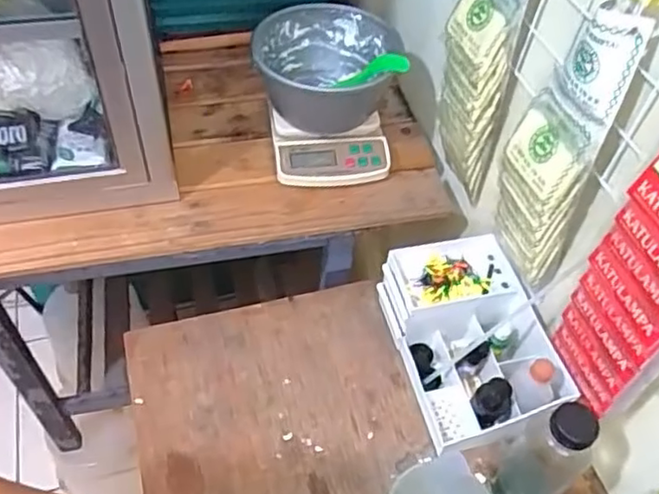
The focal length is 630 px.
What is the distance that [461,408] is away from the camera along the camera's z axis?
29.71 inches

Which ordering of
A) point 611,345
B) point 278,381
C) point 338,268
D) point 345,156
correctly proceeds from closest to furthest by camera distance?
point 611,345 → point 278,381 → point 345,156 → point 338,268

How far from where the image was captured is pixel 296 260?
1.448 m

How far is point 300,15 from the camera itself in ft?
2.816

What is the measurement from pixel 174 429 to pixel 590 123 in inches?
21.70

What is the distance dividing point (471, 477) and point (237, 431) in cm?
26.2

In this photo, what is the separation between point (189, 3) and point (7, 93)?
1.155 feet

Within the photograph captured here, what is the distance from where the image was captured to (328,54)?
0.901 meters

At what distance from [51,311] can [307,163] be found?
96.8cm

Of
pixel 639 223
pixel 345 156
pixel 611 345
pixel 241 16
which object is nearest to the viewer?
pixel 639 223

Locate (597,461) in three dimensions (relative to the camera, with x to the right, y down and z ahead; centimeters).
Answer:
(30.1, 24.1, 71.8)

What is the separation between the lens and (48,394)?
1.054 m

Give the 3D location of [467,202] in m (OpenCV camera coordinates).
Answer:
(0.192, -0.063, 0.881)

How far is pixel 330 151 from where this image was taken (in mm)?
848

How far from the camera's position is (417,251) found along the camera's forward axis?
783mm

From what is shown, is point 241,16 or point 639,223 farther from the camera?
point 241,16

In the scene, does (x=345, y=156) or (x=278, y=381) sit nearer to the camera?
(x=278, y=381)

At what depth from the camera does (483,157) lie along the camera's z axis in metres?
0.790

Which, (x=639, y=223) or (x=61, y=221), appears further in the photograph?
(x=61, y=221)

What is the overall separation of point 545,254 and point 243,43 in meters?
0.614

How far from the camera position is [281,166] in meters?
0.849

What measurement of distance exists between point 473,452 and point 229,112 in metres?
0.578

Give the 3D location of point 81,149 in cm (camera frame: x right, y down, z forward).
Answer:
(-31.1, -12.3, 78.5)
